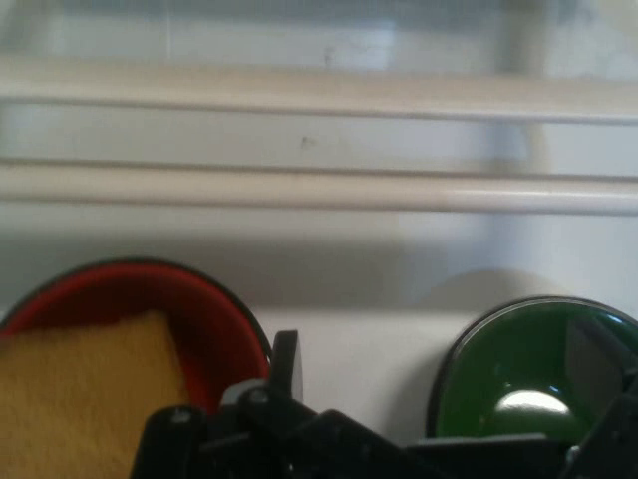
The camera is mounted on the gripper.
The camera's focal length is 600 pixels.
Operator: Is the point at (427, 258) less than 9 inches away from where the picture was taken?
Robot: No
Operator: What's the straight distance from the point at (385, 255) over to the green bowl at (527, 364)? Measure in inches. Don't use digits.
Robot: Four inches
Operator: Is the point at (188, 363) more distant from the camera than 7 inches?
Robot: Yes
